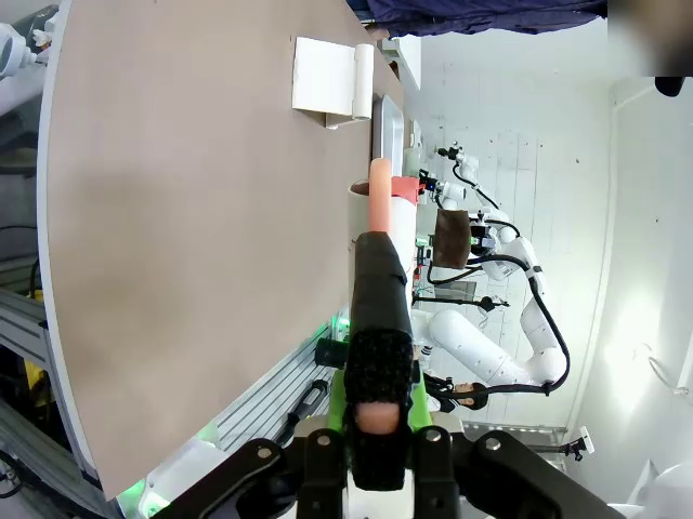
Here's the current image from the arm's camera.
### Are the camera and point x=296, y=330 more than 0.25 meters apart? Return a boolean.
True

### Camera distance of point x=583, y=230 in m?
3.36 meters.

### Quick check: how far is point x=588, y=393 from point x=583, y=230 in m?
1.66 meters.

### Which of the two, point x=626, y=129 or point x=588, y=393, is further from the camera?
Point x=588, y=393.

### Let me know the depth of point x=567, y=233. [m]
3.43 meters.

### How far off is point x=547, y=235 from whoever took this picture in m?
3.50 meters.

